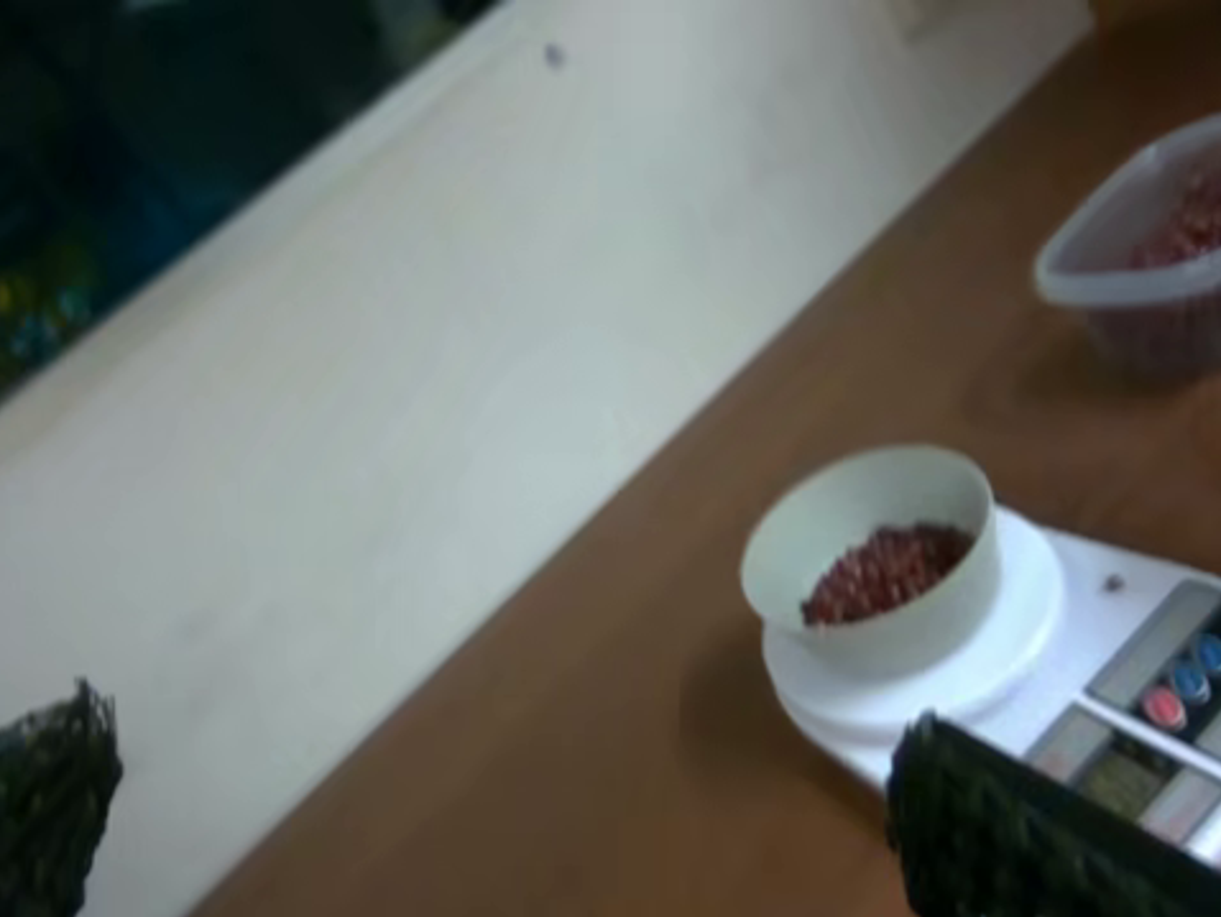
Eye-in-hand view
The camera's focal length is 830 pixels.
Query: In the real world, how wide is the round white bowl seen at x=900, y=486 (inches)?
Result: Roughly 4.4 inches
